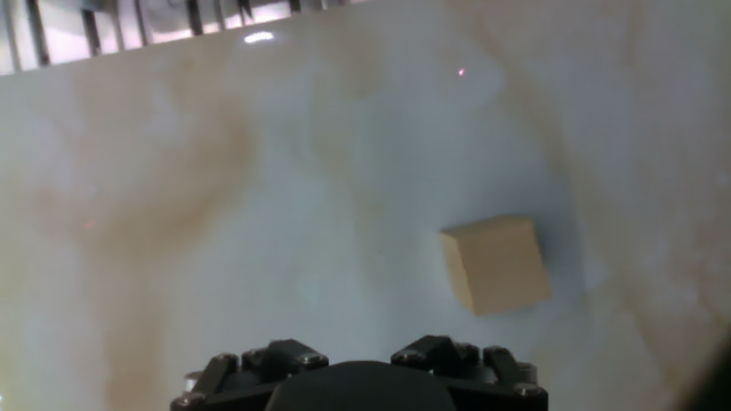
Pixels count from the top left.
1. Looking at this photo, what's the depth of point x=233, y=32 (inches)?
In camera coordinates, point x=233, y=32 has a depth of 16.4 inches.
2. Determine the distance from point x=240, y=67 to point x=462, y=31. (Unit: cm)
Between point x=240, y=67 and point x=462, y=31, the distance is 18.5 centimetres.
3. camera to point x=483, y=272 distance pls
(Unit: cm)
The depth of point x=483, y=272 is 37.5 centimetres.
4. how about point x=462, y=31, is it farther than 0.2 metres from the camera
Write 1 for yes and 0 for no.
1
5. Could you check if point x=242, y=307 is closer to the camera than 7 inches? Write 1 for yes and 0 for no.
0
